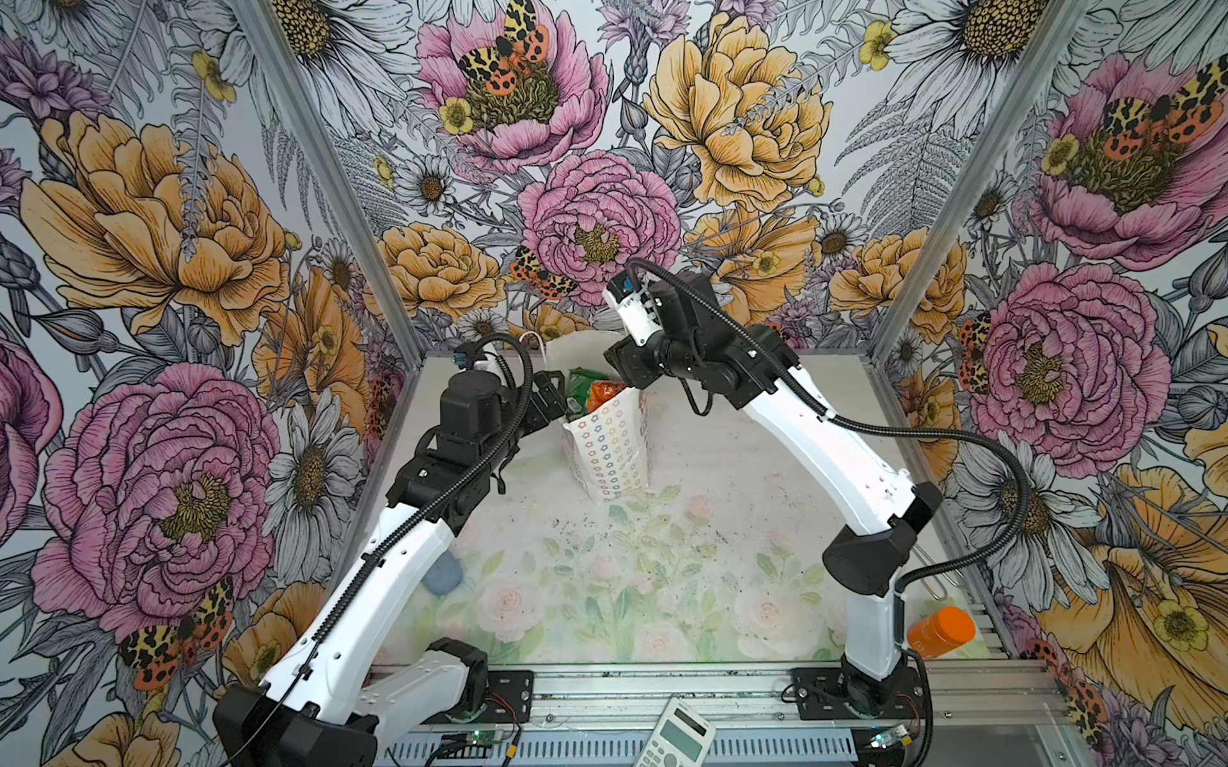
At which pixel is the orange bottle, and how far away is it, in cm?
(946, 629), 72.4 cm
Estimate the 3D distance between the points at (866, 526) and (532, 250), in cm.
84.9
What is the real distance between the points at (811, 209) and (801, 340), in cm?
37.0
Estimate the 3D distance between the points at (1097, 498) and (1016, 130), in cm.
61.7
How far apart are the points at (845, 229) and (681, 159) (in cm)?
38.4
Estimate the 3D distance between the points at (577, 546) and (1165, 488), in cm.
84.6
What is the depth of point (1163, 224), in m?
0.61
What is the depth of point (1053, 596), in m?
0.77
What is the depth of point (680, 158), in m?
0.91
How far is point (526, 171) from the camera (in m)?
0.93
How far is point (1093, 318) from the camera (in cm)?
70.3
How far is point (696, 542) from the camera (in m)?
0.92
